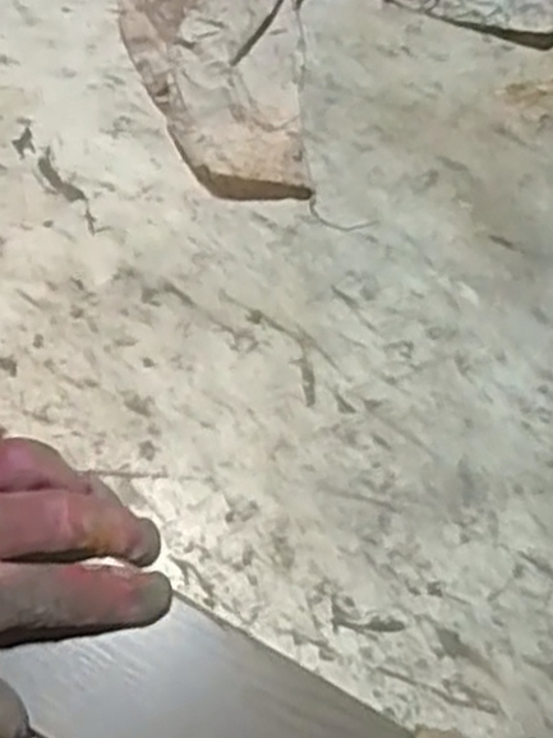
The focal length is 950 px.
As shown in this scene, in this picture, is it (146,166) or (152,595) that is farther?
(146,166)

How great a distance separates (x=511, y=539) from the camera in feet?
1.340

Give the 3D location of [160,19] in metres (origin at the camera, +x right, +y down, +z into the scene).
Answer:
(-0.058, -0.177, 0.460)

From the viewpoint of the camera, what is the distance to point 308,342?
42.5 cm

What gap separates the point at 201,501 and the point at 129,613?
60 mm

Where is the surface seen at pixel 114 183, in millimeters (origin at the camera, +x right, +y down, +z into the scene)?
(-77, -89, 442)

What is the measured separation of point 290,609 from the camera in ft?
1.276

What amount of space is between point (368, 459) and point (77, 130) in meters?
0.208

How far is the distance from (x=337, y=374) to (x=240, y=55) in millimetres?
162

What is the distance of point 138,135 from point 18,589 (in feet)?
0.738

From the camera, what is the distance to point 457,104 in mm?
478

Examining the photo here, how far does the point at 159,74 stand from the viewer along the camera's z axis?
0.449 m

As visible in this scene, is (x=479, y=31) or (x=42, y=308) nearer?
(x=42, y=308)

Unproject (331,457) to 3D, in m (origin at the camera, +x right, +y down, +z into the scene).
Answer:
(0.022, 0.036, 0.409)

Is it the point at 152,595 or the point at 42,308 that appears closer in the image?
the point at 152,595

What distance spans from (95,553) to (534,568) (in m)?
0.176

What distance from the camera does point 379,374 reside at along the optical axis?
16.74 inches

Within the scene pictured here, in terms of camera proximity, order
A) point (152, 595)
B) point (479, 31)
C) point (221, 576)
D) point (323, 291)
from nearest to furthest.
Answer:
point (152, 595) → point (221, 576) → point (323, 291) → point (479, 31)

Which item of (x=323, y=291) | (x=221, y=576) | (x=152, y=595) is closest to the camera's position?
(x=152, y=595)

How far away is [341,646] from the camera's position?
38.7 cm

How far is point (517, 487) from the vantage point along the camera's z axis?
16.37 inches

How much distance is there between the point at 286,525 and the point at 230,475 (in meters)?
0.030

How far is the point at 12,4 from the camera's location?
18.59 inches
